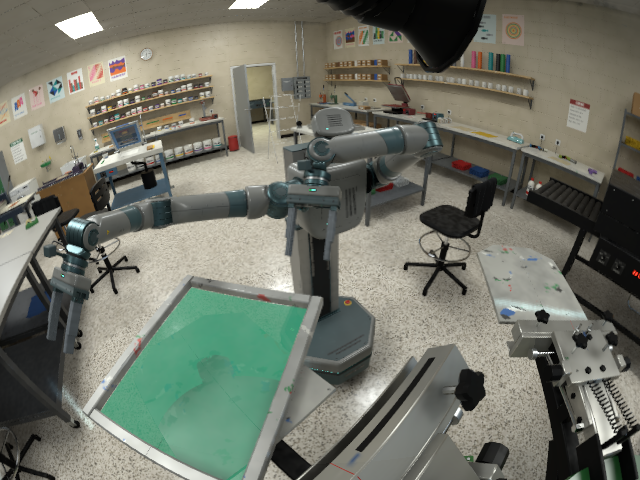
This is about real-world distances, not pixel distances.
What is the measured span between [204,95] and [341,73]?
3541 millimetres

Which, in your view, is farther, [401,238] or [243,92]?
[243,92]

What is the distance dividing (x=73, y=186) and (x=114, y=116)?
285.1cm

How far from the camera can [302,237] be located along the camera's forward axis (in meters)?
1.323

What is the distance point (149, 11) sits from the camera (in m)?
3.037

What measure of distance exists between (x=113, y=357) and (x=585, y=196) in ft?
13.668

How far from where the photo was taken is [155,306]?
2124 millimetres

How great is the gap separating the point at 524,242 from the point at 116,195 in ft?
19.739

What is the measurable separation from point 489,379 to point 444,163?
12.406 ft

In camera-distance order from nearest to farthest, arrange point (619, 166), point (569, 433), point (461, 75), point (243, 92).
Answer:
point (569, 433), point (619, 166), point (461, 75), point (243, 92)

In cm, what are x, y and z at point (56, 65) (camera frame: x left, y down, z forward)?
(568.1, -376.2, 337.9)

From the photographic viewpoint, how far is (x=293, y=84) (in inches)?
264.90

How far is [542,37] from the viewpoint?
2443 millimetres

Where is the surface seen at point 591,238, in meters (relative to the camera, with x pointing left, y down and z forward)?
(-3.814, -0.021, 2.704)

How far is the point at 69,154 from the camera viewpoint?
14.691 ft

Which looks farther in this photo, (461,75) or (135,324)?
(461,75)

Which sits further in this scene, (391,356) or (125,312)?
(125,312)

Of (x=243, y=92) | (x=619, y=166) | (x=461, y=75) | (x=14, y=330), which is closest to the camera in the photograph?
(x=14, y=330)

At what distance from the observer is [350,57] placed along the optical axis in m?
6.089

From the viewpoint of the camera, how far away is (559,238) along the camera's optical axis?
2752mm

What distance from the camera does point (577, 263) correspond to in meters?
2.306

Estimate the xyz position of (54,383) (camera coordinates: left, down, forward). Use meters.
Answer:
(1.720, 0.930, 1.094)

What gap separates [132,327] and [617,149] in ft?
17.841
